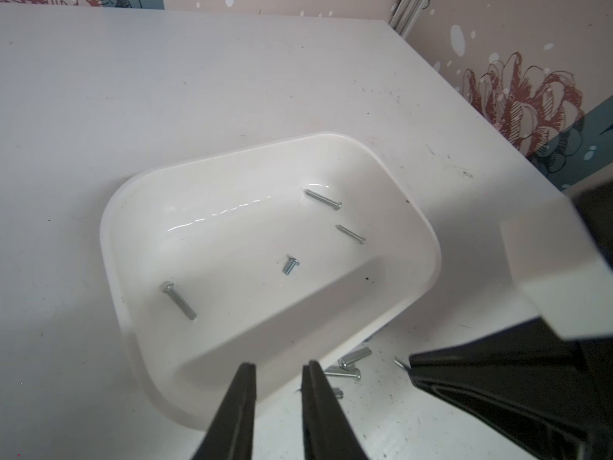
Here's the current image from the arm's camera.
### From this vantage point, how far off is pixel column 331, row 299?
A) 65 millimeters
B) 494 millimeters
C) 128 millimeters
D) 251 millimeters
D

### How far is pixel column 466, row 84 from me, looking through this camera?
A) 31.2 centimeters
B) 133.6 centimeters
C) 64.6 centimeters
C

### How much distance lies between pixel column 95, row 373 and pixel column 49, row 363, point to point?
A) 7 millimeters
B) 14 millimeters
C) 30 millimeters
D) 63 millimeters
C

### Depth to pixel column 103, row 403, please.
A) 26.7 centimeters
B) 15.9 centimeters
B

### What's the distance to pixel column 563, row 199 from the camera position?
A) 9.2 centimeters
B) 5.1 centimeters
A

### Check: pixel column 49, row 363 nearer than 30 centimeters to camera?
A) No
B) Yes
B

